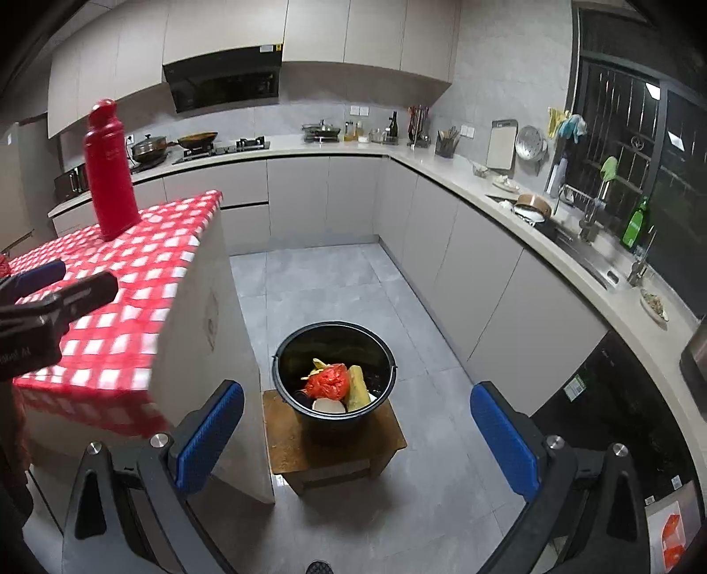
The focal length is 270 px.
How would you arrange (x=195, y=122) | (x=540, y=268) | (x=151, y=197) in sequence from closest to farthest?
(x=540, y=268)
(x=151, y=197)
(x=195, y=122)

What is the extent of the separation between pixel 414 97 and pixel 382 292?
1.860m

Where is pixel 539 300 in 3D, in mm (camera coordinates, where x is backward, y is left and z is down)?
(-797, -648, -16)

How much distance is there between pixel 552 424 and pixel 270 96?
2693 millimetres

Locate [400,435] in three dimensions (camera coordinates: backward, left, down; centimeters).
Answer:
(-65.3, -11.7, 34.5)

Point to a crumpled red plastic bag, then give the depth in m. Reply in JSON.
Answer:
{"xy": [328, 380], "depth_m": 0.518}

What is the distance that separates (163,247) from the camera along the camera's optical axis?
1.468 ft

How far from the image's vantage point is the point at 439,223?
134.5cm

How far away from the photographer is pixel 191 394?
379 mm

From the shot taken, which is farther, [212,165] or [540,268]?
[212,165]

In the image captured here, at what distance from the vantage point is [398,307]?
5.583 feet

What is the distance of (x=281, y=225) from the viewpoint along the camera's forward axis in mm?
1947

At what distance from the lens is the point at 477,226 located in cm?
106.2

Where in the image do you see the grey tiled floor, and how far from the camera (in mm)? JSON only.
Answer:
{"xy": [309, 282], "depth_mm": 1816}

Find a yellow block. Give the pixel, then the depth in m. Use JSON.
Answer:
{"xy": [358, 389], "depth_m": 0.521}

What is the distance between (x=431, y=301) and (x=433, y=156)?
3.814 ft

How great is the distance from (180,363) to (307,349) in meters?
0.305

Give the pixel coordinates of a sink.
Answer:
[583, 261]

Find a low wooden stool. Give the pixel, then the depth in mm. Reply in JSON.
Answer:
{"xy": [332, 452], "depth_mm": 604}

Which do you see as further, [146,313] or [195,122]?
[195,122]

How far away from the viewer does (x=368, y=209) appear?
2047mm

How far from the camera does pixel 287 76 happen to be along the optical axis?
5.119ft

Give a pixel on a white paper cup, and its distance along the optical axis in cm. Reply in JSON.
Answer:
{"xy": [329, 404], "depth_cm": 51.7}
